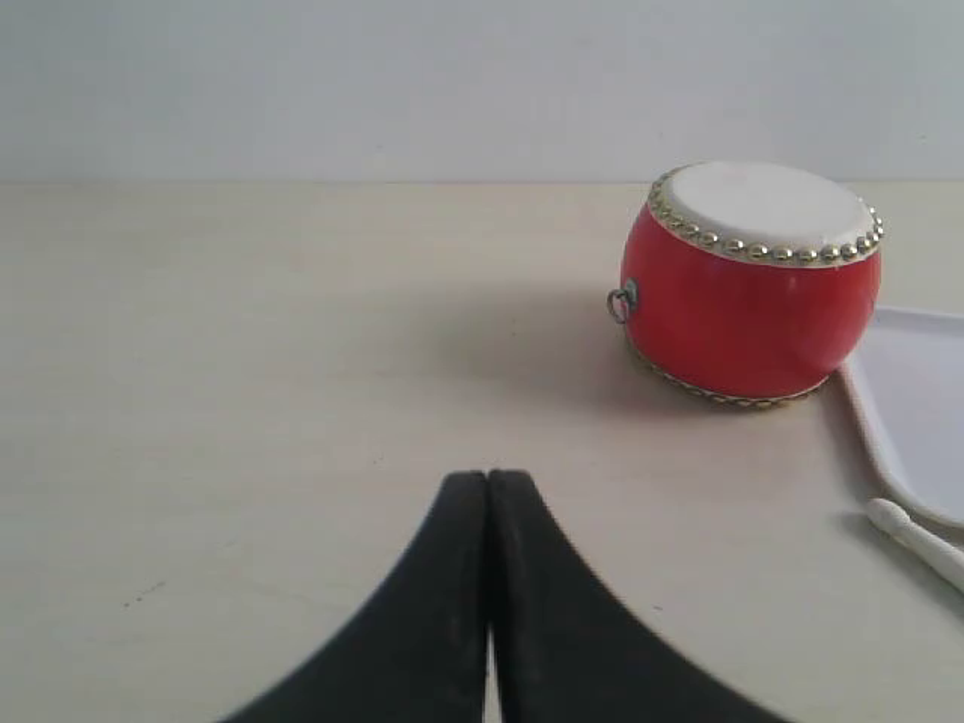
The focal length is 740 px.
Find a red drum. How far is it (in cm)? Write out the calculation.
Position in the image: (744, 300)
Edges: (627, 241), (868, 322)
Size in the image = √((868 − 627)² + (322 − 241)²) = 254 px
Actual size ≈ 13.5 cm
Depth = focal length × actual size / size in the image = 740 × 13.5 / 254 = 39.3 cm
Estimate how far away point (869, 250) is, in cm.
38.0
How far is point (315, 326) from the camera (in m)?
0.48
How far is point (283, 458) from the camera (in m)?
0.38
